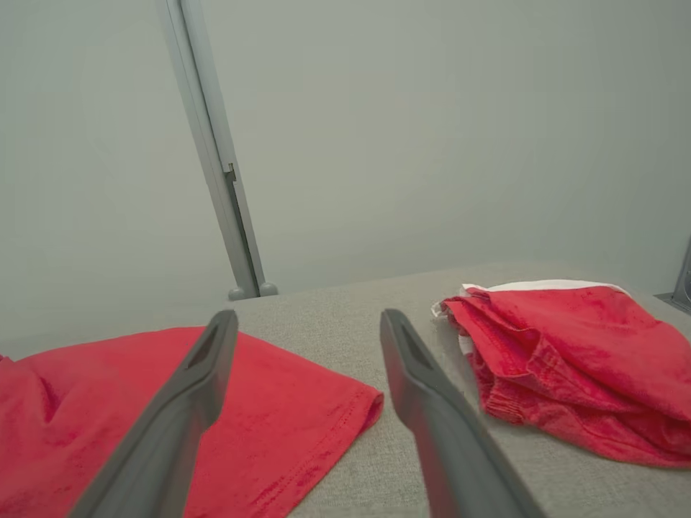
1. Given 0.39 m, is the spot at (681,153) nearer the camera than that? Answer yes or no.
No.
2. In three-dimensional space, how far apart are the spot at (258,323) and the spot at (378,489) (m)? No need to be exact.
0.23 m.
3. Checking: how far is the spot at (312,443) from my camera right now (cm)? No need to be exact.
22 cm.
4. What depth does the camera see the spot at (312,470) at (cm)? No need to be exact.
20 cm.
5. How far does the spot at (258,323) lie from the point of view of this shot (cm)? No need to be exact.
38 cm.
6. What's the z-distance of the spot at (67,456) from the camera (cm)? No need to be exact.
18 cm.
